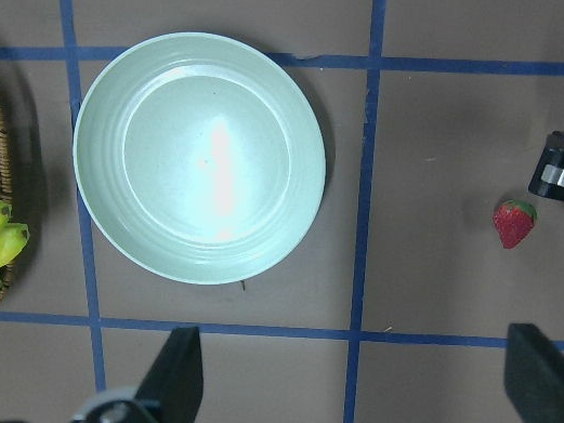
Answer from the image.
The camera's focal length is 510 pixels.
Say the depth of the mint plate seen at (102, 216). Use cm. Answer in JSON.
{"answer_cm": 42.3}
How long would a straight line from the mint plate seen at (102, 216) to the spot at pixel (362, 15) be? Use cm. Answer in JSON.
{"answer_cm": 26.0}
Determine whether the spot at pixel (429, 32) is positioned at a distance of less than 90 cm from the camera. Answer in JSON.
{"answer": true}
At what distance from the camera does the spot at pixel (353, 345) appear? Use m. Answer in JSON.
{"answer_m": 0.459}
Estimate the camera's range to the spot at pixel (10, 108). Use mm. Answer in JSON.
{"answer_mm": 430}
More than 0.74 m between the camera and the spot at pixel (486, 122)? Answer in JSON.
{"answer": false}
